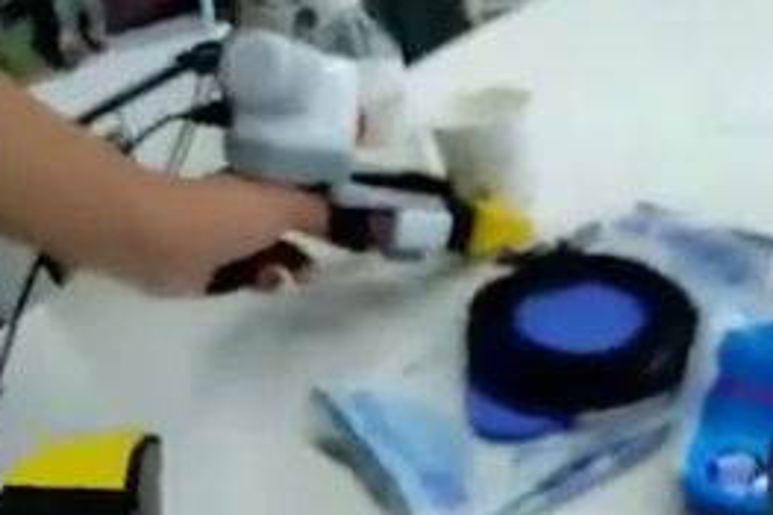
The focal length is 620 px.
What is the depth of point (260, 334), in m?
0.361
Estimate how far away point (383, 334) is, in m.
0.335
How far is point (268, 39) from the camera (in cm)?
28.7
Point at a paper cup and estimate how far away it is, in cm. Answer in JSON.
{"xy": [480, 133], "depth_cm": 35.8}
